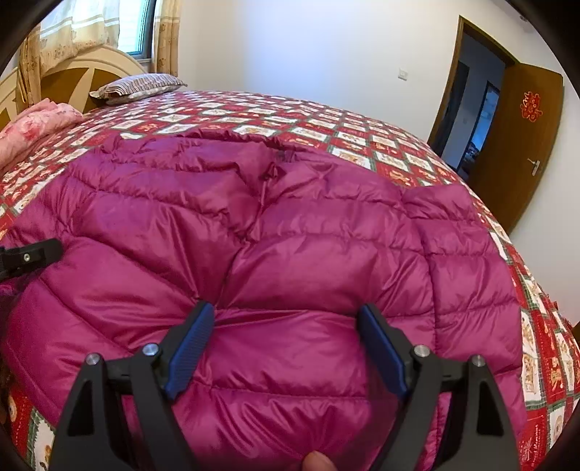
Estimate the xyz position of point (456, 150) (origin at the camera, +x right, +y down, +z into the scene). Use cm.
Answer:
(311.0, -174.5, 271.0)

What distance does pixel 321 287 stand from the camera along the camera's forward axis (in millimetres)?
114

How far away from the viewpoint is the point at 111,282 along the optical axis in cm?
9.4

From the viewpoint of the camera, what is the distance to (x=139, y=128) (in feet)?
1.253

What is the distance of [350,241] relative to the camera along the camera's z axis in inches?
5.13

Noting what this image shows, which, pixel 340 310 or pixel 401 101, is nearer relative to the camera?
pixel 340 310

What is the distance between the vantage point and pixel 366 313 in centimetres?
10.3

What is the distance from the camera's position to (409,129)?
161.3cm

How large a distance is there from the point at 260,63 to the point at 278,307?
215.5 cm

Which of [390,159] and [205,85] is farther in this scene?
[205,85]

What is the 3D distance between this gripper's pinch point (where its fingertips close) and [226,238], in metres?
0.056

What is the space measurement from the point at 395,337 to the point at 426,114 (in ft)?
7.577

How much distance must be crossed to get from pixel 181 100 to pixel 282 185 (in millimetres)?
886

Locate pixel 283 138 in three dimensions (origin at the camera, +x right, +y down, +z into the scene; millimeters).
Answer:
(2, -201, 368)

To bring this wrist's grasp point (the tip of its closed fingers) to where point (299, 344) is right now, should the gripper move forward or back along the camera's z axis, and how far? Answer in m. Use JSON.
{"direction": "back", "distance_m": 0.031}

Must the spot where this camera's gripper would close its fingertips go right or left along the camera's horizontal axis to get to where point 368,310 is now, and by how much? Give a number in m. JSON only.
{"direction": "right", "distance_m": 0.043}

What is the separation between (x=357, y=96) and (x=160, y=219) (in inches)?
81.93

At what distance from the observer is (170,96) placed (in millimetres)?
849

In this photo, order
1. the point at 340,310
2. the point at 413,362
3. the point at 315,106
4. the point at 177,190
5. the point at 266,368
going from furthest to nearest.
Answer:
the point at 315,106 → the point at 177,190 → the point at 340,310 → the point at 266,368 → the point at 413,362

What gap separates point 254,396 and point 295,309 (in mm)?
50

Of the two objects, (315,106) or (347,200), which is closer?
(347,200)

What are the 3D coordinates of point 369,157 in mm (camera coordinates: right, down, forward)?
(169, -175, 374)

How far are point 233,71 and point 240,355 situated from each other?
7.372 feet

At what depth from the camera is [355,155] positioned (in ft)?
1.211

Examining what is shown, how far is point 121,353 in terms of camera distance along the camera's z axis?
0.081m

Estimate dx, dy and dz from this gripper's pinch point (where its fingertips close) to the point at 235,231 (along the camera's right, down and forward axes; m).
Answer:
(-0.031, -0.047, 0.008)

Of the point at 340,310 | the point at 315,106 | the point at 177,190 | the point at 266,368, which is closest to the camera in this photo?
the point at 266,368
